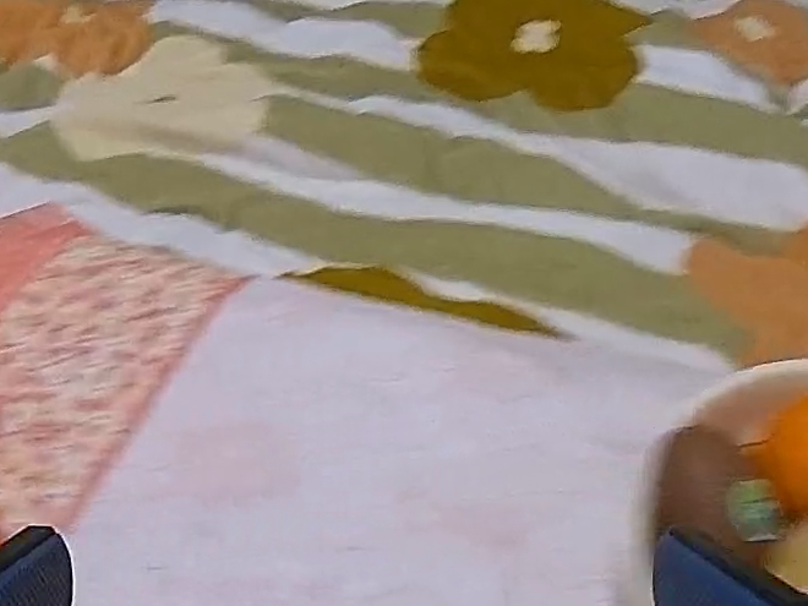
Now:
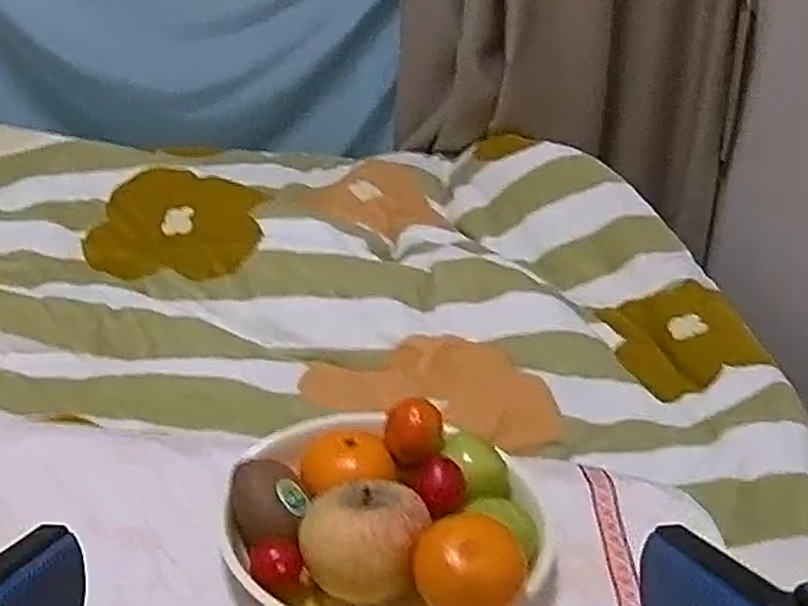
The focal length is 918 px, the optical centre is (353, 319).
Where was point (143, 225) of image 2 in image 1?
[490, 39]
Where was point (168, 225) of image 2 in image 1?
[521, 41]
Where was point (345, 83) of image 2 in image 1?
out of view
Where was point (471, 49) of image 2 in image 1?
out of view
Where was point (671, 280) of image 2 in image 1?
out of view
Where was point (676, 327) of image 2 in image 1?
out of view
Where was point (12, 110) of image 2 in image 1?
out of view
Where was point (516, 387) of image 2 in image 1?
out of view
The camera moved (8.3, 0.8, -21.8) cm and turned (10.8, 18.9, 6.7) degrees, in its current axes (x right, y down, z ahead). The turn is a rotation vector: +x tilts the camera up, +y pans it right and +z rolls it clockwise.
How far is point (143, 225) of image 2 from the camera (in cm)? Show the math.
In image 1: (490, 39)
Lens distortion: too large to triangulate
Estimated depth ~ 123.6 cm
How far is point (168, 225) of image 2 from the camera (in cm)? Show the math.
In image 1: (521, 41)
Lens distortion: too large to triangulate
Estimated depth ~ 122.9 cm
